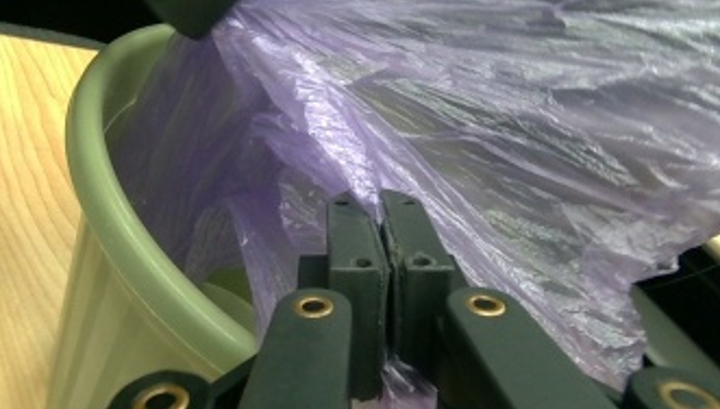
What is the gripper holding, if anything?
The gripper is pinching a thin, see-through purple plastic bag.

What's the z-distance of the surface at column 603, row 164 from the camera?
~16.2 cm

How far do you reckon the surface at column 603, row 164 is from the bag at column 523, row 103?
~3.3 cm

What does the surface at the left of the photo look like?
It is a light brown surface with a wood grain.

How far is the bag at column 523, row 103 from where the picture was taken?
~16.4 cm

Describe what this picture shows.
A dark gripper with brass-coloured rings at its joints holds a crinkled, translucent purple plastic bag that is partly inside a green bin, with a light wood-grain surface to the left.

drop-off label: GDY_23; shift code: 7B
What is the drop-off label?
The drop-off label is GDY_23.

